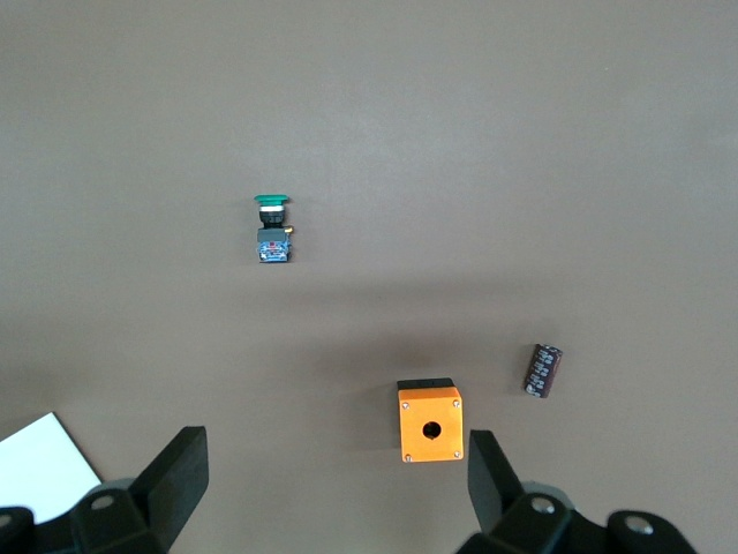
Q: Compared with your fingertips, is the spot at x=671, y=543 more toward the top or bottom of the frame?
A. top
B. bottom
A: B
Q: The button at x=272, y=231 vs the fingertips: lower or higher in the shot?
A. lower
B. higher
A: B
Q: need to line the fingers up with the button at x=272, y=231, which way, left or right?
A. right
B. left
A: B
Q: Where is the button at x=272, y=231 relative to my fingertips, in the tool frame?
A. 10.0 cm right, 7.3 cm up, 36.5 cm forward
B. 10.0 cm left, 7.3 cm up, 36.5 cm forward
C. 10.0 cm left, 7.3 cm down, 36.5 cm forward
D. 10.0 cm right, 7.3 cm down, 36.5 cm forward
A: B
